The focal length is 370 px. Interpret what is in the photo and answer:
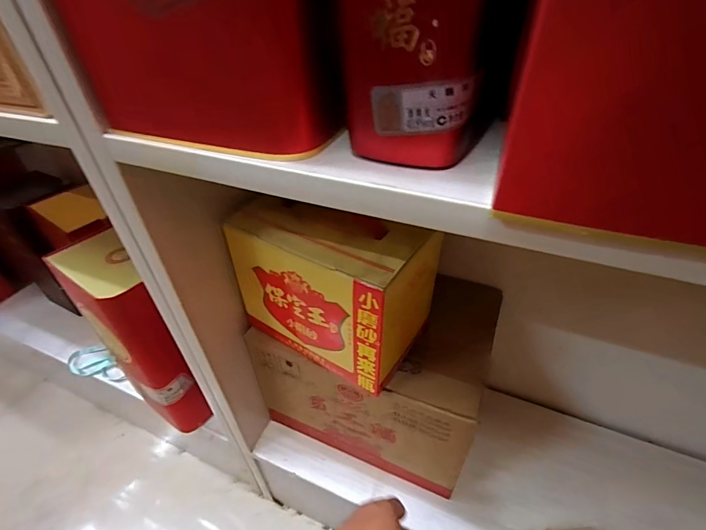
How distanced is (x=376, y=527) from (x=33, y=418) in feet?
3.094

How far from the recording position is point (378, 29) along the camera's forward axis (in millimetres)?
163

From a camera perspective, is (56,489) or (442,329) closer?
(442,329)

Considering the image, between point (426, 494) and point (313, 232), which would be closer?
point (313, 232)

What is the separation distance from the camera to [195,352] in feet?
1.360

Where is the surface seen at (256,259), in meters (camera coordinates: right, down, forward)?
(-0.097, -0.005, 0.372)

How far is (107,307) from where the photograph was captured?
41.2 centimetres

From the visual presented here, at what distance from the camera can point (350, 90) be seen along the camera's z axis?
0.638 feet

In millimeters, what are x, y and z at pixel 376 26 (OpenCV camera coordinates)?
(10, -105, 162)

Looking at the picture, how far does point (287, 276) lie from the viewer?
0.357 meters

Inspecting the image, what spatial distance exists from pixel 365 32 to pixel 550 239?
0.125m

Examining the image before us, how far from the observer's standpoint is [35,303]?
87.3 centimetres

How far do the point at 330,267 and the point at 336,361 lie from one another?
12.2 centimetres

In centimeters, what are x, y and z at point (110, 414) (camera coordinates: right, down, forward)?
(-56.4, 34.7, 86.2)

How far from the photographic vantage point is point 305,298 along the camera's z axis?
0.359 m

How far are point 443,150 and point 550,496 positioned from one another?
0.562 m

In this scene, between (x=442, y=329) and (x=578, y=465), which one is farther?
(x=578, y=465)

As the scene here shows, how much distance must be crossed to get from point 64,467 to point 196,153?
3.066 feet

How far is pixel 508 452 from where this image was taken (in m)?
0.561

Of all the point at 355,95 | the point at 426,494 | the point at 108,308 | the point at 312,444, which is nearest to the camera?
the point at 355,95

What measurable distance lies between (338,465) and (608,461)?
40.0cm

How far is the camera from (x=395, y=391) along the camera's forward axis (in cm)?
40.1

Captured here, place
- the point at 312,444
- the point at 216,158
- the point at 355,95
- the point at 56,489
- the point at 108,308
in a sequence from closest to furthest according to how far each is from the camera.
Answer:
1. the point at 355,95
2. the point at 216,158
3. the point at 108,308
4. the point at 312,444
5. the point at 56,489
